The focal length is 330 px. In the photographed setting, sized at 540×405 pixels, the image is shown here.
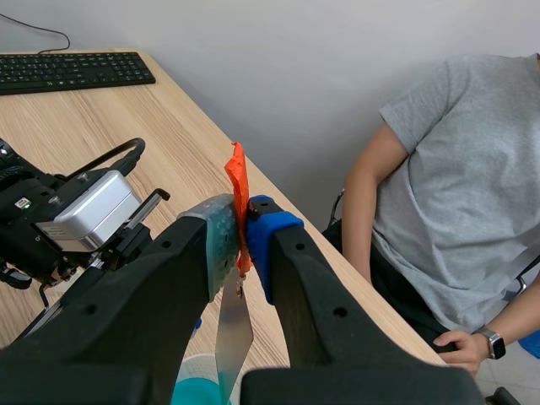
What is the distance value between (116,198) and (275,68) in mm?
754

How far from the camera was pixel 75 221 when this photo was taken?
187 mm

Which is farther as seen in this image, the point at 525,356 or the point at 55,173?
the point at 525,356

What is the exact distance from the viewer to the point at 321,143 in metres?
1.021

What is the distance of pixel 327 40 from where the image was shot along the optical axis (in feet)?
2.665

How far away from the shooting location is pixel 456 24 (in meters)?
0.774

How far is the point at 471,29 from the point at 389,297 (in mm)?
666

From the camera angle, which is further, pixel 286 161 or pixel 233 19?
pixel 286 161

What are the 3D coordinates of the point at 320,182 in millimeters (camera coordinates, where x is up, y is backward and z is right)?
(63, -1135, 156)

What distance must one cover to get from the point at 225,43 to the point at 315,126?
1.105 feet

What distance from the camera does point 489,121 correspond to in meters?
0.671

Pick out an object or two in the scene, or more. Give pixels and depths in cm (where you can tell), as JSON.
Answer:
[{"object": "plate", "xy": [197, 392], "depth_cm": 34.3}, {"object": "orange tag", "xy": [238, 180]}]

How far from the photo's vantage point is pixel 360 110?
93.9 centimetres

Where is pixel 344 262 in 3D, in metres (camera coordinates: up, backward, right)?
(-0.105, -0.560, 0.119)

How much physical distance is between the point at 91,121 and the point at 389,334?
0.630 meters

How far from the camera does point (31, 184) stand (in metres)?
0.241

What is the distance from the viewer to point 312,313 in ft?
0.219

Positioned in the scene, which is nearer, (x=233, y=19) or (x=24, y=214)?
(x=24, y=214)
